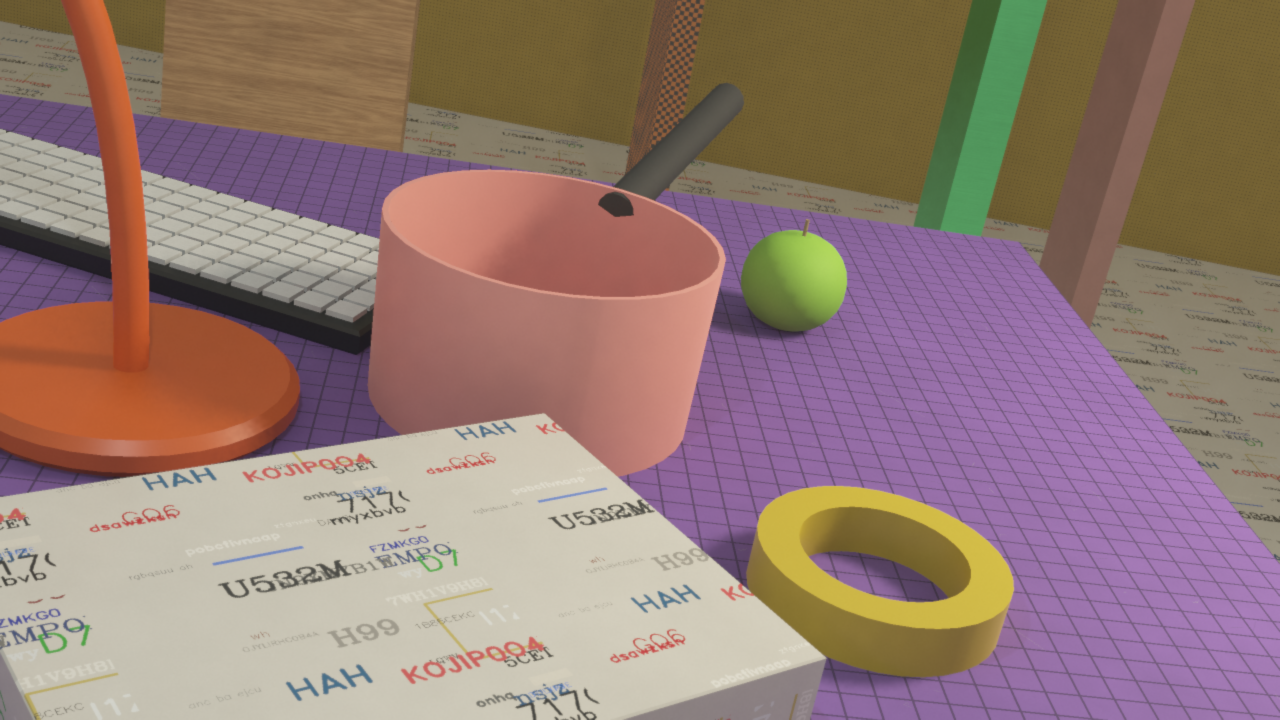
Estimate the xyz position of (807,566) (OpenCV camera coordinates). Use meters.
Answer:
(0.070, 0.087, 0.651)

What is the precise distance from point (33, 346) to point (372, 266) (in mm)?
212

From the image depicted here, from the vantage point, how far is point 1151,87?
90.33 inches

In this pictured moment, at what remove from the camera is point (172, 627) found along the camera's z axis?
1.640 ft

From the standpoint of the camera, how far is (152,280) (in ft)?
2.741

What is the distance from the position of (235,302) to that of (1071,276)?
186.1 centimetres

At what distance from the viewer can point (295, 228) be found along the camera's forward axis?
0.915 m

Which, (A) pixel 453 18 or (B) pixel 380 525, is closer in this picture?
(B) pixel 380 525

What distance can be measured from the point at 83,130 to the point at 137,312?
1.335 feet

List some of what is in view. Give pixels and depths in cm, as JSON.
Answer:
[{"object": "pot", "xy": [546, 339], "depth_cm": 69.5}, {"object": "keyboard", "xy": [195, 245], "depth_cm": 86.6}]

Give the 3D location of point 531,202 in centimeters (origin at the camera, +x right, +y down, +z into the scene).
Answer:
(-5.9, -8.5, 84.0)

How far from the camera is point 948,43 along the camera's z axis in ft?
12.116

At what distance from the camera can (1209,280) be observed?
145.76 inches

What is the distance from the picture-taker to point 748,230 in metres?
1.107

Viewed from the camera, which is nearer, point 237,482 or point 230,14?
point 237,482

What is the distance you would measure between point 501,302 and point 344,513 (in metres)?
0.146

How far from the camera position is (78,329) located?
74.5cm

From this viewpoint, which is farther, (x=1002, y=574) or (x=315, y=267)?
(x=315, y=267)
